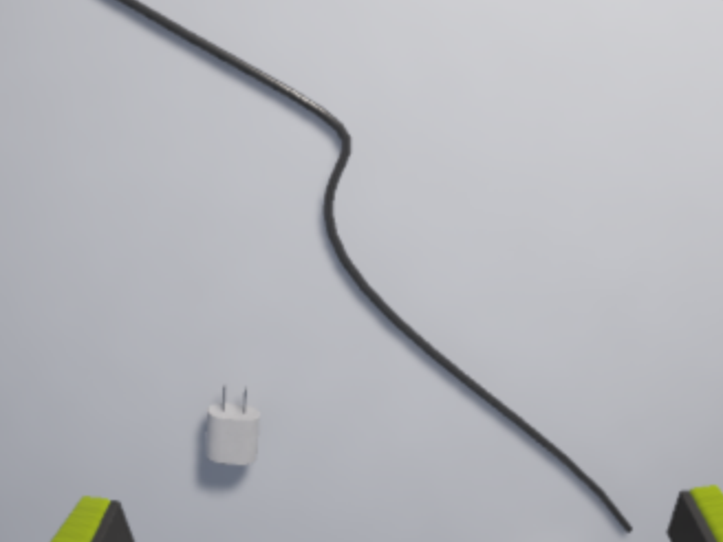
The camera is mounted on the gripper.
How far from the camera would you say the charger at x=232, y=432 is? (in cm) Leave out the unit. 35.8
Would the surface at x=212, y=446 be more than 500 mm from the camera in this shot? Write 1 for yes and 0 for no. 0
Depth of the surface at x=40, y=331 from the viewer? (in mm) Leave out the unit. 357
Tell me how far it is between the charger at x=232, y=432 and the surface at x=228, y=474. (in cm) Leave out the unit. 4.6
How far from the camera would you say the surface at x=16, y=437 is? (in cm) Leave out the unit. 36.6
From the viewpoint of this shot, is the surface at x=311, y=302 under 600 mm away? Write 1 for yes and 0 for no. 1
